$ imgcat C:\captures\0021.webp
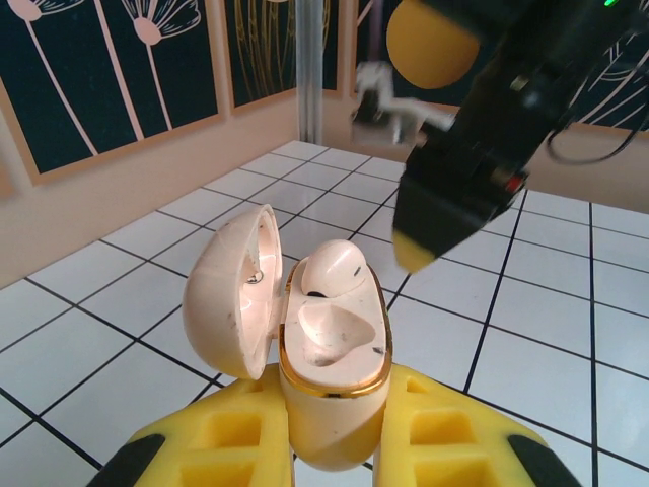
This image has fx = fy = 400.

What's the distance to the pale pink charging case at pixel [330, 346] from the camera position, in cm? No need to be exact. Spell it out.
Eight centimetres
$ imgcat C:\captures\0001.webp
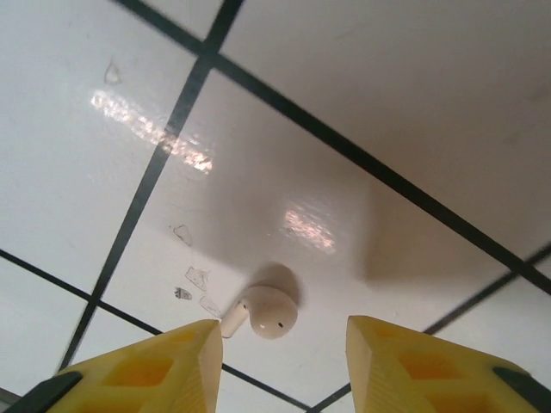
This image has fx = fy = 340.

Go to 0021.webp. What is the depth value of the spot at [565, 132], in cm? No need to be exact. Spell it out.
Seventy centimetres
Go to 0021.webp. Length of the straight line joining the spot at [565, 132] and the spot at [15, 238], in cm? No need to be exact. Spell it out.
Eighty-four centimetres
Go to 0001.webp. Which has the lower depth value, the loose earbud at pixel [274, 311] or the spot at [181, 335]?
The spot at [181, 335]
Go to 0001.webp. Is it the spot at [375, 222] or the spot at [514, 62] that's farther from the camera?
The spot at [375, 222]
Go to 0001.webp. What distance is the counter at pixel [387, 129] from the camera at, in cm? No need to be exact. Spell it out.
Eight centimetres
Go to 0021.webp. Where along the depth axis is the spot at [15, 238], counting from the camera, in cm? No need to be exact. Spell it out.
Forty-six centimetres
